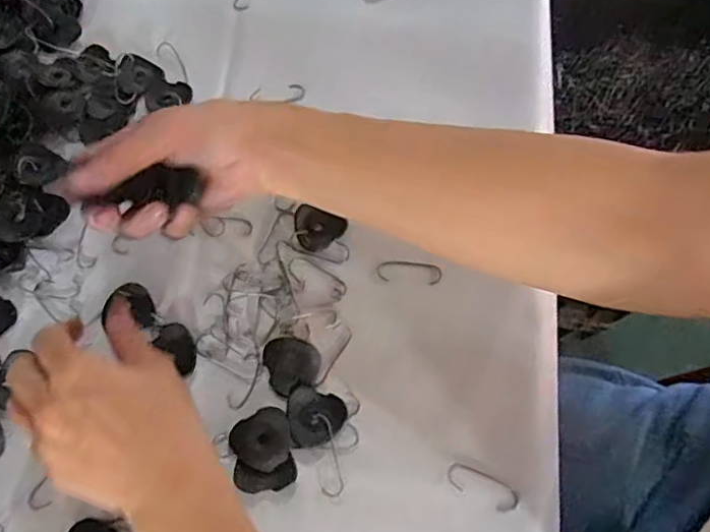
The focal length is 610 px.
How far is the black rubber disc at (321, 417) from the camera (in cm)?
36.9
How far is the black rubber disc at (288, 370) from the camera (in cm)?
38.5
